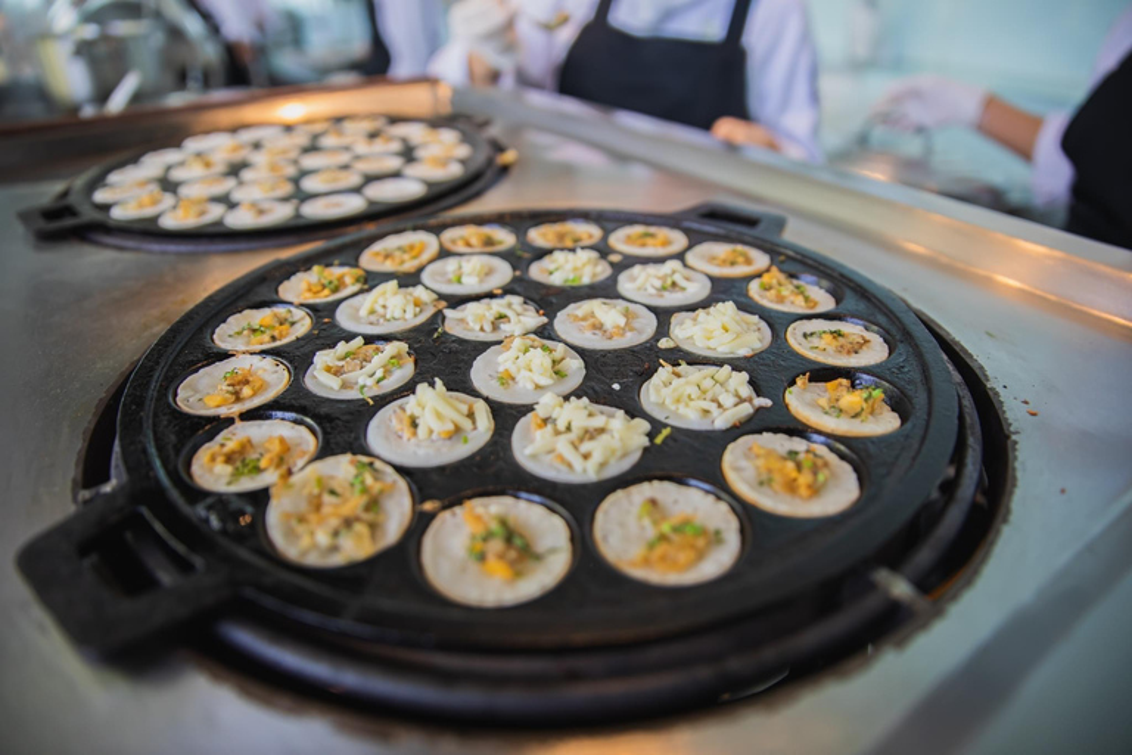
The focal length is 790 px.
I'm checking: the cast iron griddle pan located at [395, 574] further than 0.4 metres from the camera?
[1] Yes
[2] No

2

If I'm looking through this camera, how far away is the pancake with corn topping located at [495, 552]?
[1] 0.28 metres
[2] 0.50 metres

1

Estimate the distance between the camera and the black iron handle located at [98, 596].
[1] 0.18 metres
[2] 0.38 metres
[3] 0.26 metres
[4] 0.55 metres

3

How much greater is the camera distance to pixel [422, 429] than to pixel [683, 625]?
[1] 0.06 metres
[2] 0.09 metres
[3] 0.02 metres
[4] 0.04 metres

2

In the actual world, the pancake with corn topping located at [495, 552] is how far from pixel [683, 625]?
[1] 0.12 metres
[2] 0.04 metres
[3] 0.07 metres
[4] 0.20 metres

3

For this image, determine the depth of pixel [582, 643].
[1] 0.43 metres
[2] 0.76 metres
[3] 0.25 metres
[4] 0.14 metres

3

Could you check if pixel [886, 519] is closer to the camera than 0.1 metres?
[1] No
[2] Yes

1

